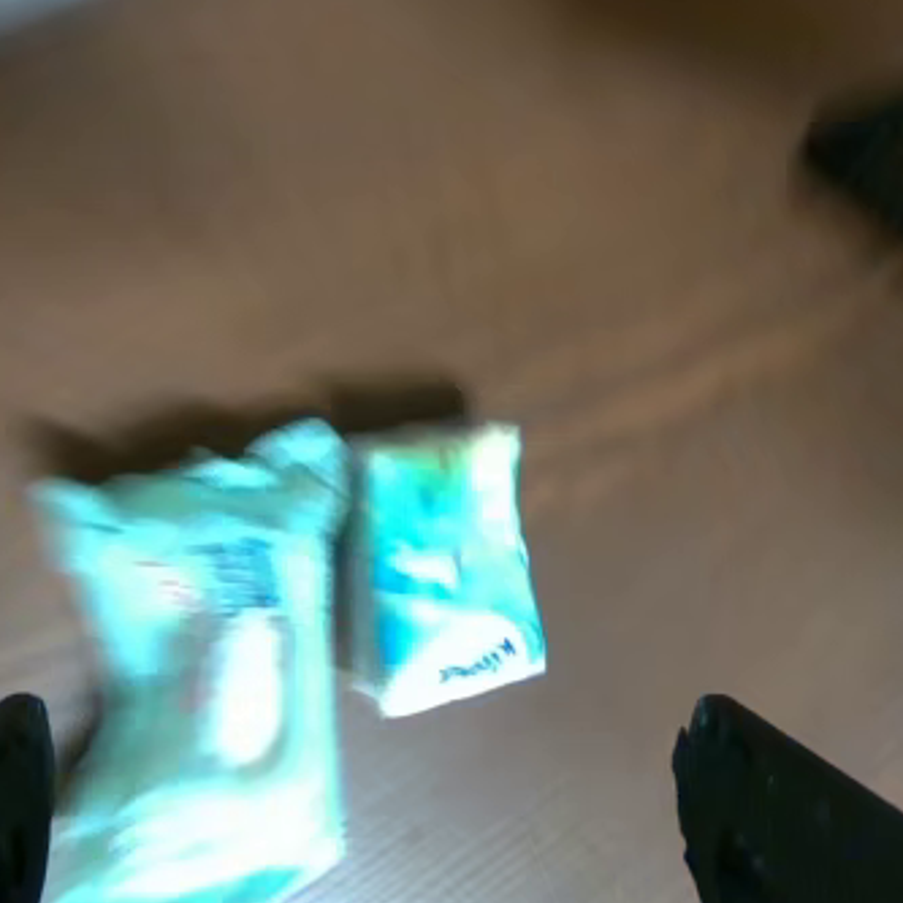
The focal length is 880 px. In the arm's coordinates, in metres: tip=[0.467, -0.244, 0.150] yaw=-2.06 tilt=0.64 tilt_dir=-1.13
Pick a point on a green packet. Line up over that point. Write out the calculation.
Green packet: pixel (446, 630)
Spot straight below the gripper: (143, 599)
Error right in the picture ~ 0.077 m
Error up in the picture ~ -0.011 m
Picture right, in the arm's axes = (cos(yaw), sin(yaw)) = (cos(-2.06), sin(-2.06)) = (-0.470, -0.883)
Picture up, in the arm's axes = (-sin(yaw), cos(yaw)) = (0.883, -0.470)
Move = error right * picture right + error up * picture up = 0.077 * (-0.470, -0.883) + (-0.011) * (0.883, -0.470) = (-0.046, -0.063) m
Goal = tip + move = (0.467, -0.244) + (-0.046, -0.063) = (0.421, -0.307) m
Distance to move = sqrt((-0.046)**2 + (-0.063)**2) = 0.078 m
Already lined up (within 0.02 m)? 0.078 >= 0.02, so no
